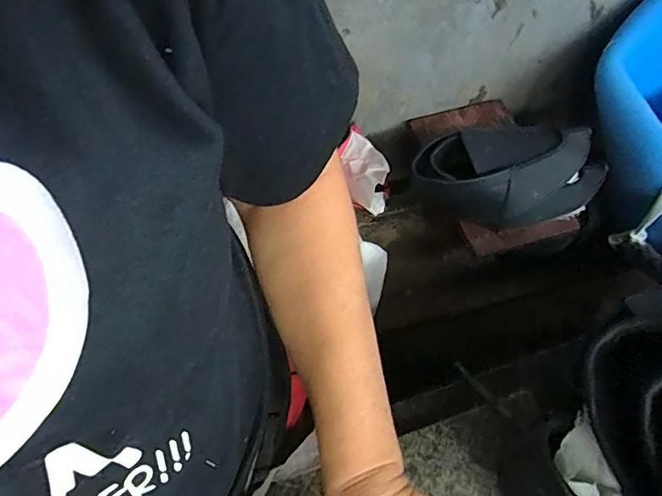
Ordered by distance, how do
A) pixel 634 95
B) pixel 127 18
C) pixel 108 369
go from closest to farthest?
pixel 127 18 → pixel 108 369 → pixel 634 95

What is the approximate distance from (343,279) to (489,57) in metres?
0.62

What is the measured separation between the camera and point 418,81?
30.73 inches

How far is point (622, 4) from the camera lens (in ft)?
2.47

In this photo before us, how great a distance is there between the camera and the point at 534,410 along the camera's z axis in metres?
0.43

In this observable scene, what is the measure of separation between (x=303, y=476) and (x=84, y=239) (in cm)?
31.8

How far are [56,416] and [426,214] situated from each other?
2.399 feet

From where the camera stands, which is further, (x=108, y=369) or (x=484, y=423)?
(x=484, y=423)

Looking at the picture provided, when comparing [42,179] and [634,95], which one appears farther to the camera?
[634,95]

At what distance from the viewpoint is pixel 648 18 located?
0.73 m

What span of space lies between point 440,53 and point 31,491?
2.430ft

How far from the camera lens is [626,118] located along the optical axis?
70.9 cm

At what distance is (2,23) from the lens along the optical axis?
11.6cm

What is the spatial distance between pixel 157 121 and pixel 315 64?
119mm

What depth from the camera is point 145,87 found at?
14.4cm

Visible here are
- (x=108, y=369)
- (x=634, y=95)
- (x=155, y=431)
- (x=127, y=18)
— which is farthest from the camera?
(x=634, y=95)

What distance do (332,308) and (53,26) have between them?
21.2cm

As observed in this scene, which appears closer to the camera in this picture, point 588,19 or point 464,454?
point 464,454

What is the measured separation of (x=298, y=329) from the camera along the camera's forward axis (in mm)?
306

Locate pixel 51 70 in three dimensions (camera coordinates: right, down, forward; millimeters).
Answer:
(-75, -47, 127)

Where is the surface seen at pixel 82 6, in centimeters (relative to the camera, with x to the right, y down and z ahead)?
(-6.6, -6.4, 12.5)

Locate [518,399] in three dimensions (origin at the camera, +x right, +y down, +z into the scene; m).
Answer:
(0.173, 0.140, 0.440)

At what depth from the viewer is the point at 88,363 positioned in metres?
0.16
